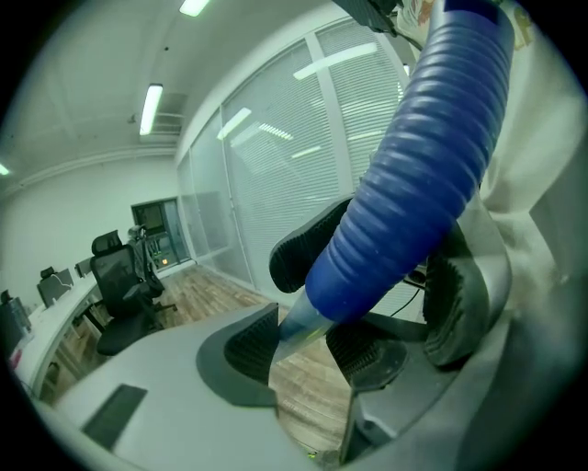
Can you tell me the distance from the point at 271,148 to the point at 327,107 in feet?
1.70

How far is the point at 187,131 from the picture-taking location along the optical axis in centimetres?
181.1

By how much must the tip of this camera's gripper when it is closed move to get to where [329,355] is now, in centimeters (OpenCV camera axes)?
(21.5, 82.7, 71.5)

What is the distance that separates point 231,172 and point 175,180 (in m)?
2.85

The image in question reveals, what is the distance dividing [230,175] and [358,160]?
1.30 m

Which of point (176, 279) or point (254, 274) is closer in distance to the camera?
point (254, 274)

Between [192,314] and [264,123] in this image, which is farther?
[192,314]

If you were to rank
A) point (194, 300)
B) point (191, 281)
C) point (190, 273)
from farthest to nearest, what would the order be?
point (190, 273) → point (191, 281) → point (194, 300)

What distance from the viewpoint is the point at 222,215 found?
1.66m

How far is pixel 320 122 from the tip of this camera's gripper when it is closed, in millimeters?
1011

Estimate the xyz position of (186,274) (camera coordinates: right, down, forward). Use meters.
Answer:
(-2.493, 0.863, 2.549)

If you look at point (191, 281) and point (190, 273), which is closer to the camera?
point (191, 281)

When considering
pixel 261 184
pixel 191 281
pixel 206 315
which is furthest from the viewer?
pixel 191 281

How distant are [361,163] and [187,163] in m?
2.93

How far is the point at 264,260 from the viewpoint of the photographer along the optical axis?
4.671 ft

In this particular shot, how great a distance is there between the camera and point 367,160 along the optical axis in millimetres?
678

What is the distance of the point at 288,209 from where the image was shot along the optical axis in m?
1.07

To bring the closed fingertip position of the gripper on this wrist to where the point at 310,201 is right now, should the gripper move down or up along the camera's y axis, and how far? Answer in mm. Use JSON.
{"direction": "up", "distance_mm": 294}

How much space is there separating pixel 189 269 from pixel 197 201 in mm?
1770

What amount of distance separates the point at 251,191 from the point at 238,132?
25.12 inches

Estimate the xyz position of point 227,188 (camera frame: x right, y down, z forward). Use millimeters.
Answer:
(-821, -548, 1447)

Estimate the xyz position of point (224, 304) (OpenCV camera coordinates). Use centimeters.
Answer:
(-94.1, 87.6, 153.4)

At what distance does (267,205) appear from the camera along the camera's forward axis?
1176 millimetres

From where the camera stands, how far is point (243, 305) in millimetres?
1501

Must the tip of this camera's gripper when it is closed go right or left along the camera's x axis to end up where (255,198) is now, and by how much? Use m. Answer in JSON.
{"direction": "left", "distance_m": 0.408}

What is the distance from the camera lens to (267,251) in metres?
1.34

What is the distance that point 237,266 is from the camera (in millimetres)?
1807
